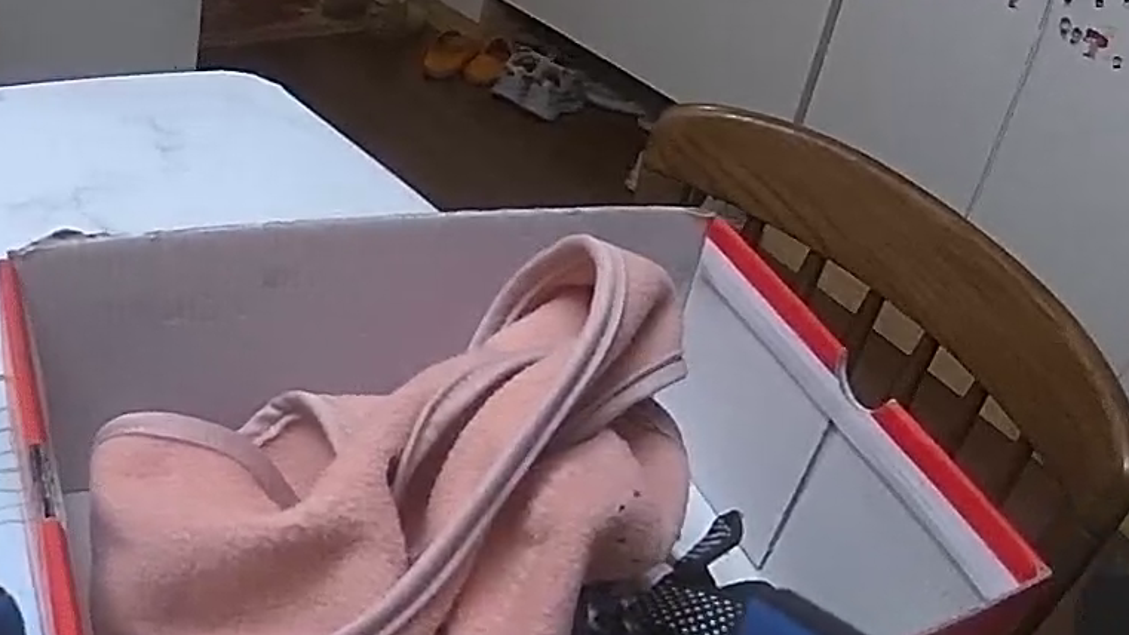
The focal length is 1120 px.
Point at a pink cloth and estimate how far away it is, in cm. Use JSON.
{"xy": [343, 537], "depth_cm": 27.1}
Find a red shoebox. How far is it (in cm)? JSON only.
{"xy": [203, 324], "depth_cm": 38.3}
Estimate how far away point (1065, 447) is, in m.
0.554
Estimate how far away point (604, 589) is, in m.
0.311
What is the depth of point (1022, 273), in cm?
61.4
